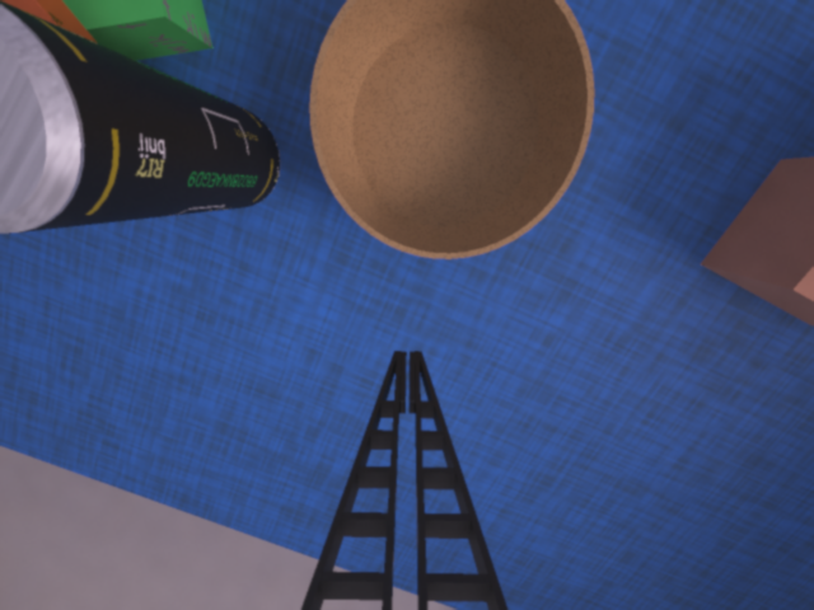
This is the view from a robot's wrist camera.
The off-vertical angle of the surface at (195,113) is 0 deg.
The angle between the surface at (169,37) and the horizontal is 90 deg.
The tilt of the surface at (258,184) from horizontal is 90 deg.
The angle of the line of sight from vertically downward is 18 deg.
